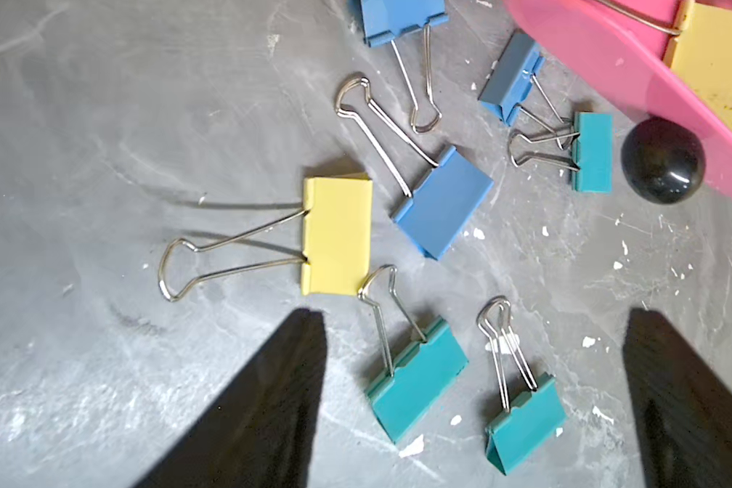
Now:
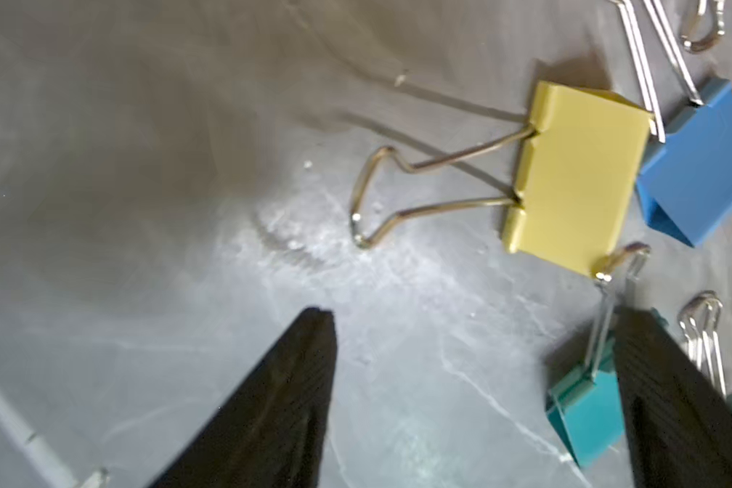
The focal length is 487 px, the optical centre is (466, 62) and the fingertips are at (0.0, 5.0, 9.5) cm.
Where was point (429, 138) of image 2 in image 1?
[229, 231]
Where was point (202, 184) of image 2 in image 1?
[72, 293]
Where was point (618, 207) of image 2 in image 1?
[364, 245]
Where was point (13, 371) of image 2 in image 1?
out of view
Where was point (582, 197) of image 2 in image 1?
[343, 245]
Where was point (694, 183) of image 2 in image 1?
[435, 218]
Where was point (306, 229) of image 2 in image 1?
[149, 309]
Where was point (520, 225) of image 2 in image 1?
[307, 274]
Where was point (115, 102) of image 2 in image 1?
[11, 254]
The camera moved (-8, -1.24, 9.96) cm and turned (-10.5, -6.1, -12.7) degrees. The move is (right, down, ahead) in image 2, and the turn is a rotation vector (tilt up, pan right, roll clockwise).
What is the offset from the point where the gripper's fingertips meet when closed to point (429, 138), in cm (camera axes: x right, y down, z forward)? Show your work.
In image 1: (229, 231)
Lens distortion: small
With the camera's turn undone = (229, 231) rotated by (10.5, 6.1, 12.7) degrees = (278, 86)
Shift in x = 278 - 429 = -151 px
Pixels from centre = 278 - 466 = -188 px
Depth = (focal length * move right - pixels from centre * move ahead) / shift = (487 * (-8) - (-188) * 9.96) / (-151) = (-3896 - (-1872.48)) / (-151) = -2023.52 / (-151) = 13.4 cm
Right of the camera = (x - centre x) * depth / focal length = (429 - 466) * 13.4 / 487 = -1.0 cm
Down from the camera = (y - centre y) * depth / focal length = (138 - 62) * 13.4 / 487 = 2.1 cm
From the fingertips = (right, down, depth) - fingertips = (-1.0, 2.1, 13.4) - (0.0, 5.0, 9.5) = (-1.0, -2.9, 3.9) cm
Between the fingers? no
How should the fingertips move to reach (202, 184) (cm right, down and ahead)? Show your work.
In image 1: (72, 293)
Lens distortion: small, but non-square pixels can throw off triangulation
Estimated depth ~ 11.2 cm
Right of the camera ~ -6.1 cm
Down from the camera ~ 2.6 cm
From the fingertips = (right, down, depth) - fingertips = (-6.1, 2.6, 11.2) - (0.0, 5.0, 9.5) = (-6.1, -2.4, 1.7) cm
Between the fingers? no
